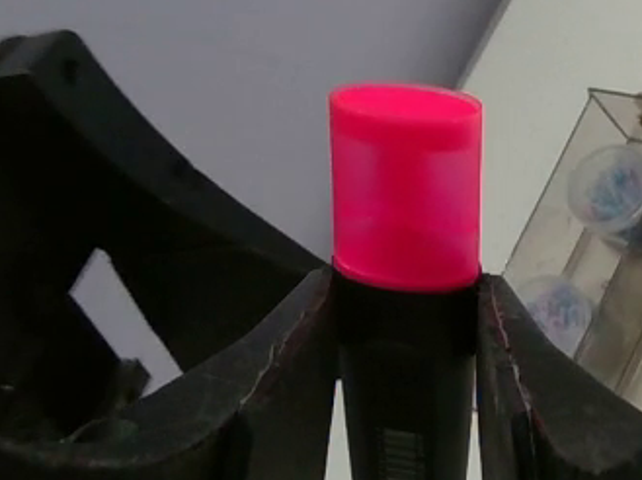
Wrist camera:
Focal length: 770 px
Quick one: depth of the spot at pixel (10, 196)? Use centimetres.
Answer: 17.3 centimetres.
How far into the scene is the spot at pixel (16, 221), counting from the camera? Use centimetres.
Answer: 17.3 centimetres.
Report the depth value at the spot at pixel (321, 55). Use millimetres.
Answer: 641 millimetres.
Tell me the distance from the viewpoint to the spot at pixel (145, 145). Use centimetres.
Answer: 18.4 centimetres.
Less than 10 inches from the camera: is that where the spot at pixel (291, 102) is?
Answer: No.
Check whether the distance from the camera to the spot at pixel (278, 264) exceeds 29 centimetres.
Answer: No.
